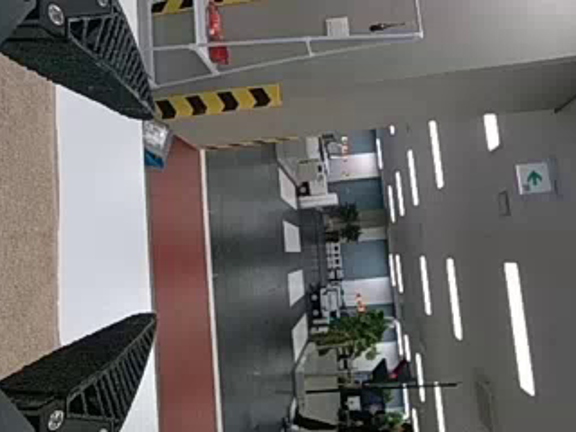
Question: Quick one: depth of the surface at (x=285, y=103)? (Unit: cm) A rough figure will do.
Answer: 230 cm

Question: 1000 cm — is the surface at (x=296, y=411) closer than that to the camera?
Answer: yes

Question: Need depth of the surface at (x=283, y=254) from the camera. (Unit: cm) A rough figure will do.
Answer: 645 cm

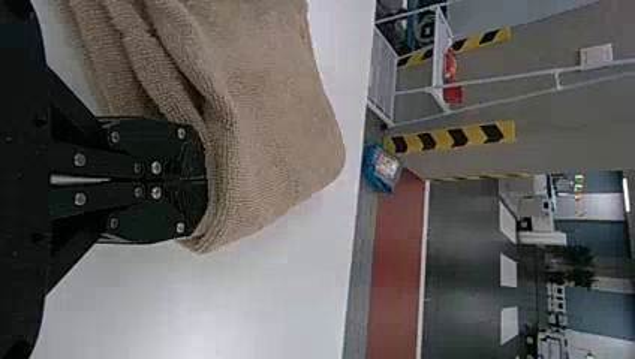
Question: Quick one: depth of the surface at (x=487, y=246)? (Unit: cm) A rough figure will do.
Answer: 484 cm

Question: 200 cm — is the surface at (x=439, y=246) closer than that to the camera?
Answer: no

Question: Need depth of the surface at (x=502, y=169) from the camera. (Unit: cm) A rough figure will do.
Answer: 229 cm

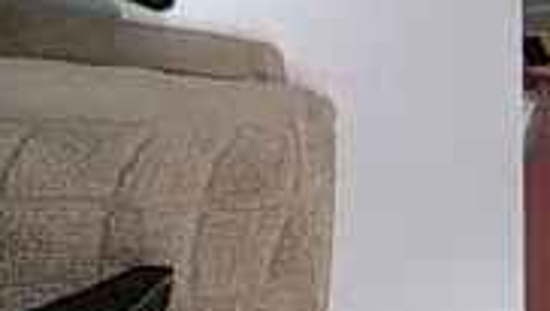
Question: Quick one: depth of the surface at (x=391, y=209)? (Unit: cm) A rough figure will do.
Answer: 29 cm

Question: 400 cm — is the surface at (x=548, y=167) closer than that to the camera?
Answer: yes

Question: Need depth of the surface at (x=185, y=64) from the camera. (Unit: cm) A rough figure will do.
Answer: 21 cm

